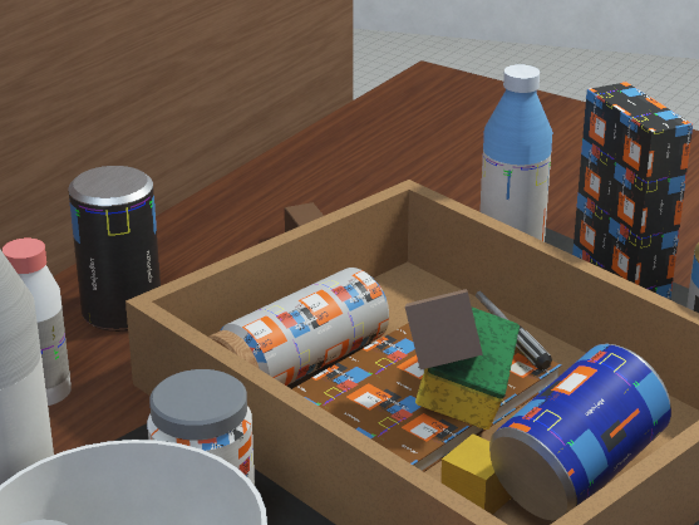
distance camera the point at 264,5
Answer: Seen from the camera, the point at 264,5 lies at a depth of 63.2 inches.
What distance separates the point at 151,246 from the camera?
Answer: The depth of the point at 151,246 is 46.4 inches.
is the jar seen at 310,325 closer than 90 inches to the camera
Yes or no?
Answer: yes
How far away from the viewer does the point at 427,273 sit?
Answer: From the look of it, the point at 427,273 is 50.2 inches from the camera.
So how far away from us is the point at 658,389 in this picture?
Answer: Seen from the camera, the point at 658,389 lies at a depth of 37.7 inches.
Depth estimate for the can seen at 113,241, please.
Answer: The can seen at 113,241 lies at roughly 45.5 inches from the camera.
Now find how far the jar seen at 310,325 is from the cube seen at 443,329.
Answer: The cube seen at 443,329 and the jar seen at 310,325 are 4.9 inches apart.
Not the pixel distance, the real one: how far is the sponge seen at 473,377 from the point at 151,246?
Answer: The distance from the sponge seen at 473,377 to the point at 151,246 is 11.8 inches.
